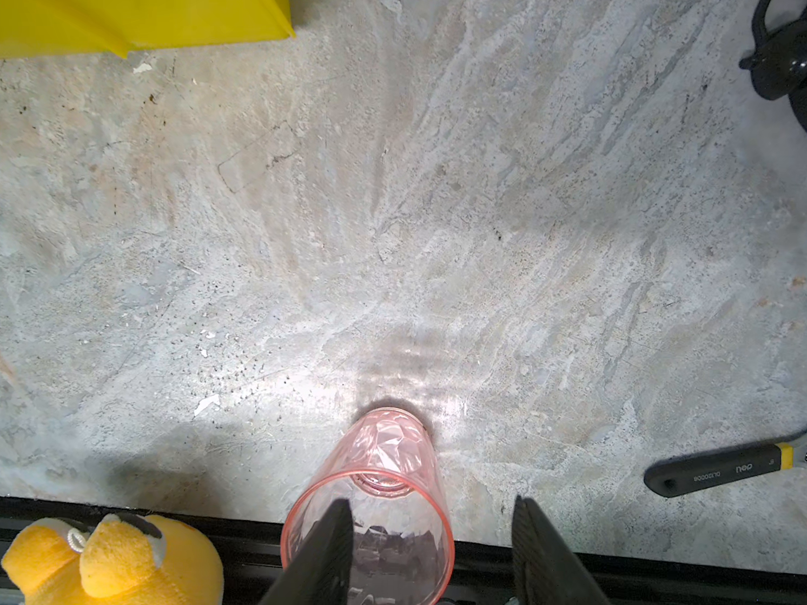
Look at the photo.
Q1. sideways + vertical offset from gripper axis to the yellow bin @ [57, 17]
A rough figure will do. Answer in a sentence.
A1. For the TCP to aim directly at the yellow bin, the required in-plane correction is 18 cm left and 13 cm up.

Q2. What is the distance that the fingertips are from the pink cup? A rough figure will do. Answer in a sentence.
A2. The pink cup is located 19 cm from the end effector's fingertips.

Q3. If I'm looking through this camera, how far away is the yellow bin? A rough figure will do. Answer in a sentence.
A3. In this image, the depth of the yellow bin is roughly 18 cm.

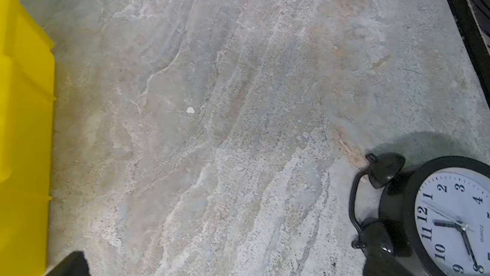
Q4. What is the distance that the fingertips are from the black alarm clock? A rough figure will do. Answer in a sentence.
A4. The black alarm clock is located 23 cm from the end effector's fingertips.

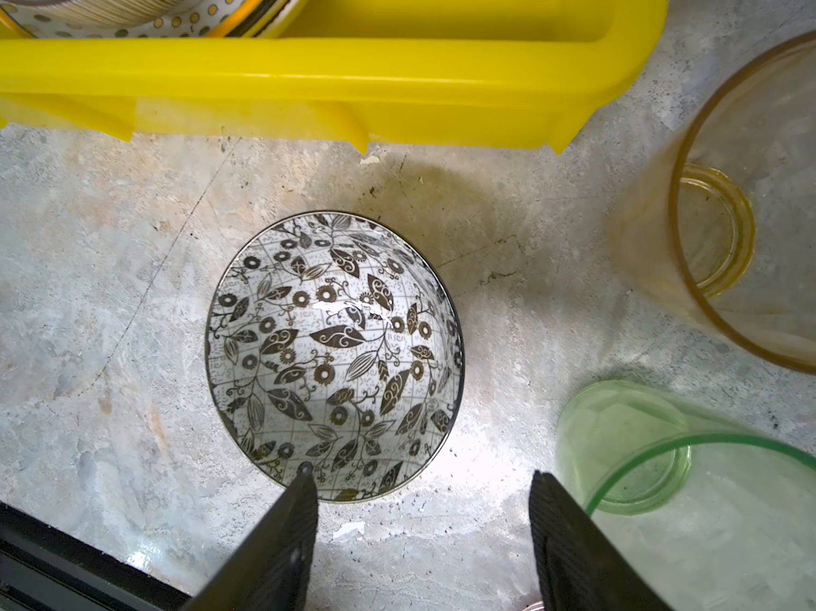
Q5. What is the distance that the fingertips are from the black-white leafy bowl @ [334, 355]? A rough figure will do. Answer in a sentence.
A5. The black-white leafy bowl is located 12 cm from the end effector's fingertips.

